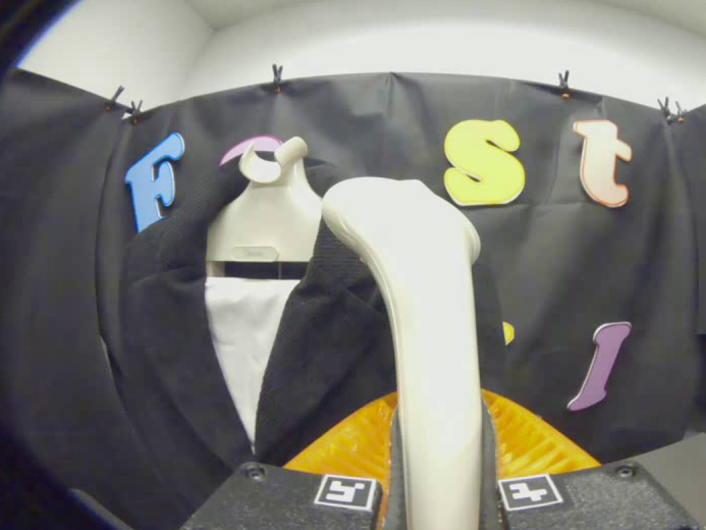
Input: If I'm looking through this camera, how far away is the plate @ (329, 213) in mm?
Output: No plate in view, so I can't say.
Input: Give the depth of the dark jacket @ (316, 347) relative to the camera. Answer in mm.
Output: Somewhere near 242 mm.
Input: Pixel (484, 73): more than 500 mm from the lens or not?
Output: yes
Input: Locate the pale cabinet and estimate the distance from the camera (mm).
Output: There isn't a pale cabinet in this view.
